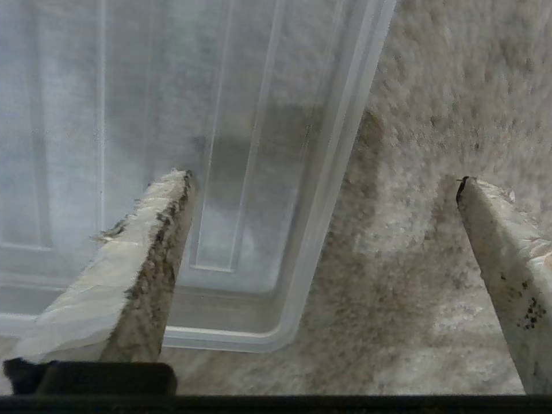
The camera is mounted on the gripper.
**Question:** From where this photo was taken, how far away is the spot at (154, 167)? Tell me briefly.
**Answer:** Somewhere near 12.7 cm.

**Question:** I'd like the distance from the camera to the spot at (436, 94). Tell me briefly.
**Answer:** Looks like 12.5 cm.

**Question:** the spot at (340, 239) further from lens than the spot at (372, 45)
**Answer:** Yes.

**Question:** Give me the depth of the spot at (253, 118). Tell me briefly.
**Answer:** 12.2 cm, roughly.

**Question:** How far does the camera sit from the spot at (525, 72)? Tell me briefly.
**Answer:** The camera is 12.4 cm from the spot at (525, 72).

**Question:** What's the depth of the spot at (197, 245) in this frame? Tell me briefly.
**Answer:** I'd say 14.1 cm.

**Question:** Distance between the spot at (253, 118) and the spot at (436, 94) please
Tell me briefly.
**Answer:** Somewhere around 6.4 cm.

